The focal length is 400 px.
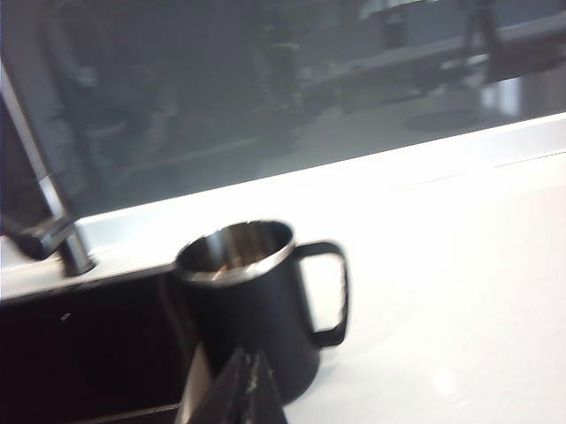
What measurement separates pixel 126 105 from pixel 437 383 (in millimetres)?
532

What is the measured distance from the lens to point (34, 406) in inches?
22.06

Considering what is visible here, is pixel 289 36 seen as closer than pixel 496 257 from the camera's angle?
No

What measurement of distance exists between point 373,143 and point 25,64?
0.511 meters

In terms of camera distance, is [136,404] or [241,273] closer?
[241,273]

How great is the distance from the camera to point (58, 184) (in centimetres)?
56.4

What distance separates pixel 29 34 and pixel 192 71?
22.4cm

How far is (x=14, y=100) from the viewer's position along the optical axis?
50.9 cm

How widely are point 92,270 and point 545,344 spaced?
54.5 centimetres

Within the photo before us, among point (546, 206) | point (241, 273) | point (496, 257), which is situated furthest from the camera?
point (546, 206)

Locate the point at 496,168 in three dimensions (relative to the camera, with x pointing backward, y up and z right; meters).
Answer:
(-0.610, 0.064, 0.315)

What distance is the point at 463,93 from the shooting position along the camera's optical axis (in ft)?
1.928

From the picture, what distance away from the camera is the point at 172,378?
0.548m

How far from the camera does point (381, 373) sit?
0.942ft

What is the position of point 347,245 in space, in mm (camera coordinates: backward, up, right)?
(-483, -41, 71)

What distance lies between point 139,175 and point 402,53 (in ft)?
1.404

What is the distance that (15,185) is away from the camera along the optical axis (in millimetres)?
623

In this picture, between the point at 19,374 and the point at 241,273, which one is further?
the point at 19,374

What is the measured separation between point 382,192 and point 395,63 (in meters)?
0.187

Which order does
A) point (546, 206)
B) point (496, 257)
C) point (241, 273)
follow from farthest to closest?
point (546, 206), point (496, 257), point (241, 273)

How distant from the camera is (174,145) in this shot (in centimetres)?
60.7

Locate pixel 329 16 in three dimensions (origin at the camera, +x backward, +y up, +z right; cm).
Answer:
(-54.9, 26.4, 5.6)

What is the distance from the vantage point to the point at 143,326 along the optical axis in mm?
526
